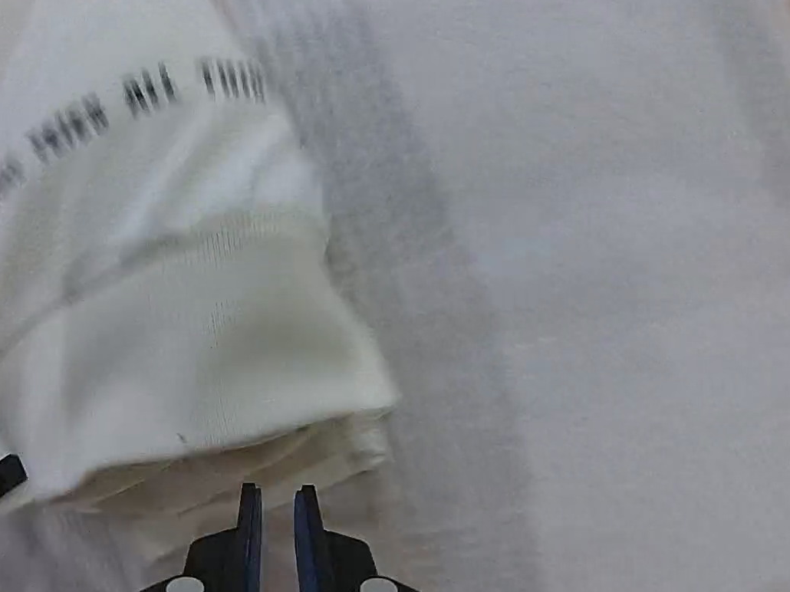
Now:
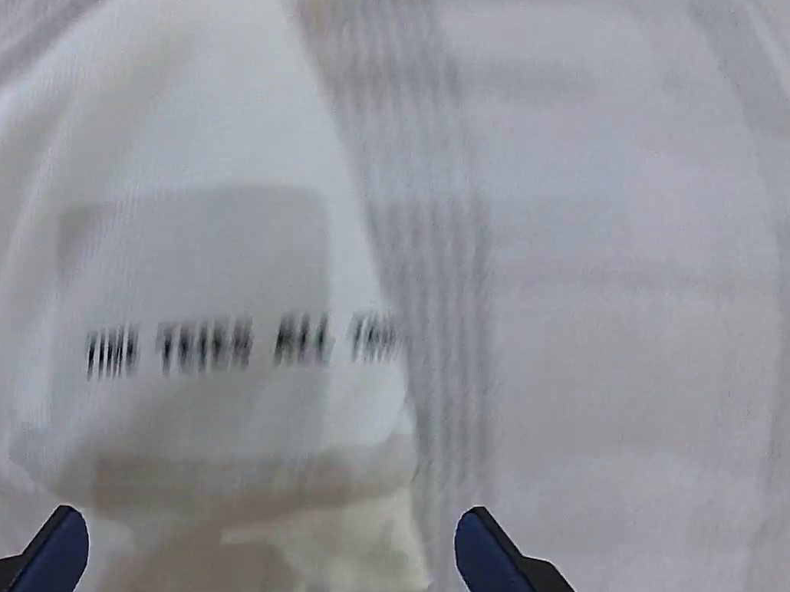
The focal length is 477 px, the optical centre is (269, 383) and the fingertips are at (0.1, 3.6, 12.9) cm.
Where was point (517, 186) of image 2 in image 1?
out of view
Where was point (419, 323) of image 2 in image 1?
[326, 110]
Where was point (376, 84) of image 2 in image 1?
out of view
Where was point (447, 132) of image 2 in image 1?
out of view
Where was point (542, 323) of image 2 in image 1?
[450, 81]
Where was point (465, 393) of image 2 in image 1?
[392, 158]
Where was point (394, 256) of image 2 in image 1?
[288, 67]
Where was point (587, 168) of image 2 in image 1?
out of view
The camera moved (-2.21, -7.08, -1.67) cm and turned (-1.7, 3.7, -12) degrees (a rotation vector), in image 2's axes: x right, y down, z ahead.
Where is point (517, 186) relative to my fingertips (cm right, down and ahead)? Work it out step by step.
Same point in image 1: out of view, so can't triangulate
Depth by eye: about 14.0 cm
Right of the camera: about 8.7 cm
Down from the camera: about -6.9 cm
Offset = (right, down, depth) - fingertips = (8.7, -6.9, 14.0) - (0.1, 3.6, 12.9) = (8.6, -10.5, 1.1) cm
Between the fingers? no
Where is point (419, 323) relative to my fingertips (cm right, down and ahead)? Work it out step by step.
Same point in image 1: (326, 110)
Lens distortion: too large to triangulate
Depth by eye: about 15.8 cm
Right of the camera: about 5.2 cm
Down from the camera: about -2.1 cm
Offset = (right, down, depth) - fingertips = (5.2, -2.1, 15.8) - (0.1, 3.6, 12.9) = (5.1, -5.7, 2.9) cm
Between the fingers? no
